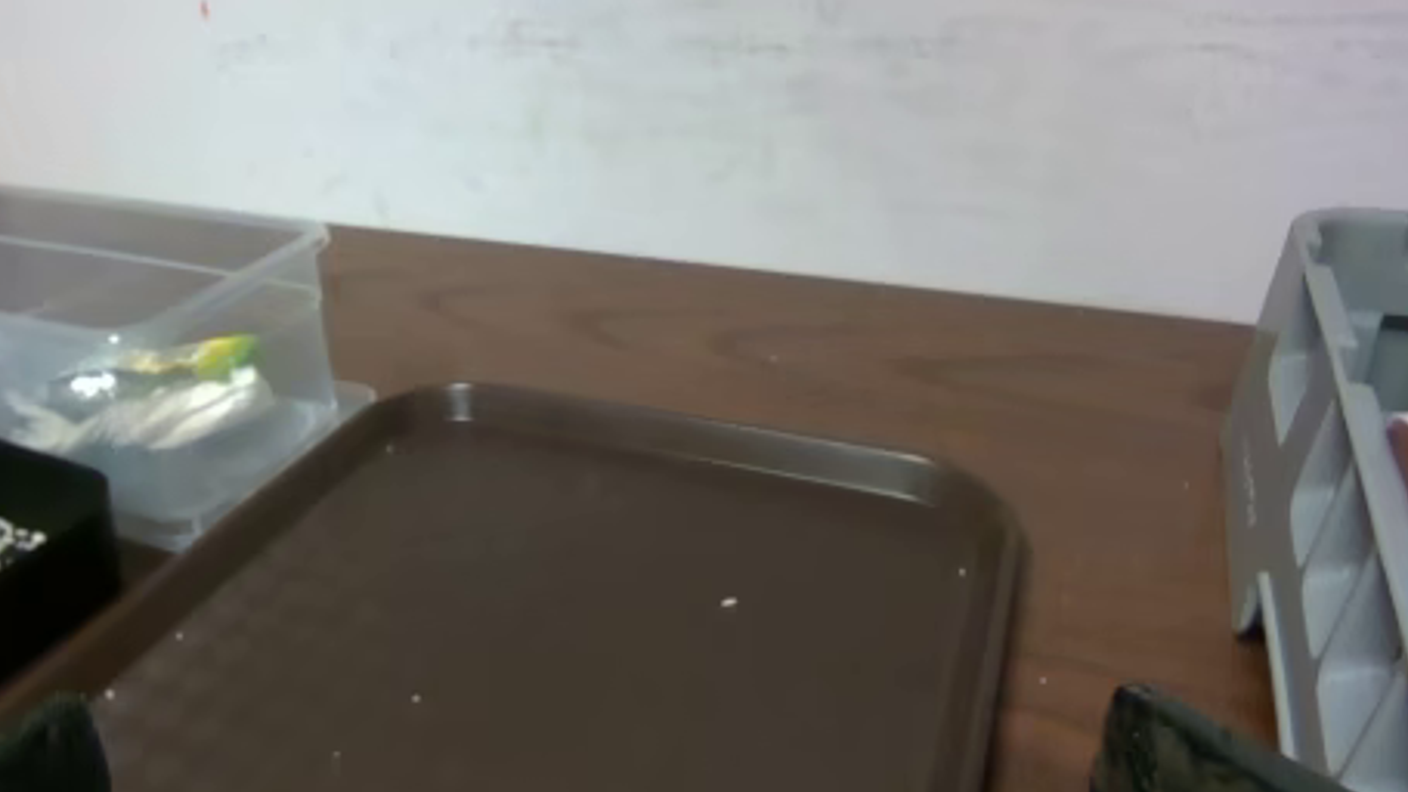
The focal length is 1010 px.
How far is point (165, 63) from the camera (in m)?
0.795
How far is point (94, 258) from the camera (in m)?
0.554
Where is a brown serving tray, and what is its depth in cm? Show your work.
Position in the image: (549, 685)
Edge pixels: (29, 680), (997, 680)
Apparent size = 997 − 29 = 968 px
Real size ≈ 32.5 cm
Depth = focal length × real size / apparent size = 1010 × 32.5 / 968 = 33.9 cm
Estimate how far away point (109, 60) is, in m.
0.822
